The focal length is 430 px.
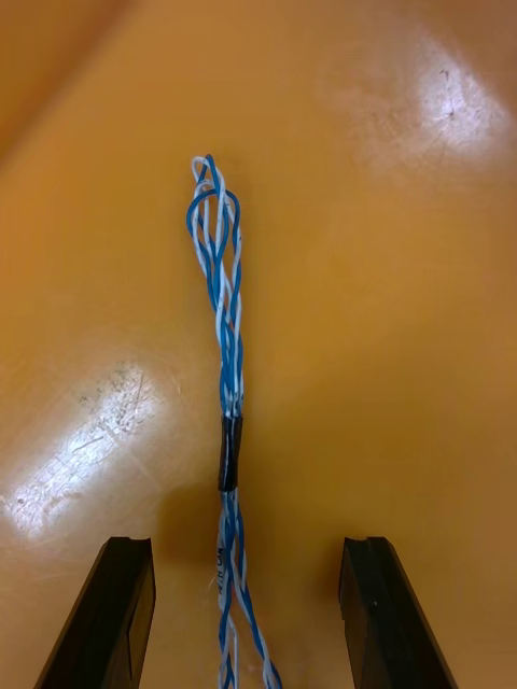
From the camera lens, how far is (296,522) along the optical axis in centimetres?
10.9

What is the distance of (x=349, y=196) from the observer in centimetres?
10.1

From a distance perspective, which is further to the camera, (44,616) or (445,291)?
(44,616)

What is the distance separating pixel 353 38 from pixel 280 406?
90mm

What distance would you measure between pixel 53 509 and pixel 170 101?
11.5cm

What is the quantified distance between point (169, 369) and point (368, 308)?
0.053m

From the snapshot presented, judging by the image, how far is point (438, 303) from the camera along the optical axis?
99 mm

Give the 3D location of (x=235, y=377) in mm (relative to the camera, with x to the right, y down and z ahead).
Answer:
(-3, 8, 105)

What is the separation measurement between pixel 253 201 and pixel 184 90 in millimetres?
33

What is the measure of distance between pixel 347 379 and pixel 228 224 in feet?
0.156

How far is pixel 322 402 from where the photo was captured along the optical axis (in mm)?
106

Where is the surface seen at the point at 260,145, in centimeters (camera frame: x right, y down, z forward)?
(0.3, -4.9, 10.4)

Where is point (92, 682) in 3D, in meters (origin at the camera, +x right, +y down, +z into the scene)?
(-0.025, 0.054, 0.067)

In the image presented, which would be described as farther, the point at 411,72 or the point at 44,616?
the point at 44,616

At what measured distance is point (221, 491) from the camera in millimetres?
107

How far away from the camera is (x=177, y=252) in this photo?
0.109 meters

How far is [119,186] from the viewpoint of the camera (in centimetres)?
11.0

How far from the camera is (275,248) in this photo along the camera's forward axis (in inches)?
4.14

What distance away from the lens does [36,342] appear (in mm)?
117

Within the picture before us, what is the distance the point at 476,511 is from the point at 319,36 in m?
0.120
